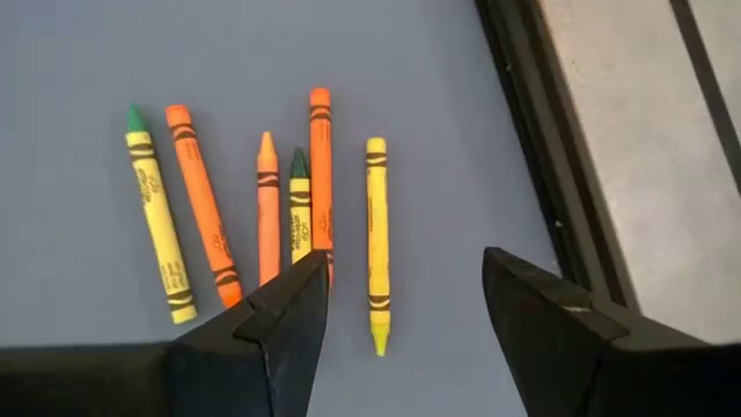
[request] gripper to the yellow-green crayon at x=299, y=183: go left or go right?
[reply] left
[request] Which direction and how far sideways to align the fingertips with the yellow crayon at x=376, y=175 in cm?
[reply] left: 0.7 cm
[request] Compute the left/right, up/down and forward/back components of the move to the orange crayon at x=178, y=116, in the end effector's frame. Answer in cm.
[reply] left: 8.7 cm / up: 3.7 cm / forward: 5.8 cm
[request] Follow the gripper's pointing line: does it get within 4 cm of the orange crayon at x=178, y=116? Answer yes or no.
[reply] no
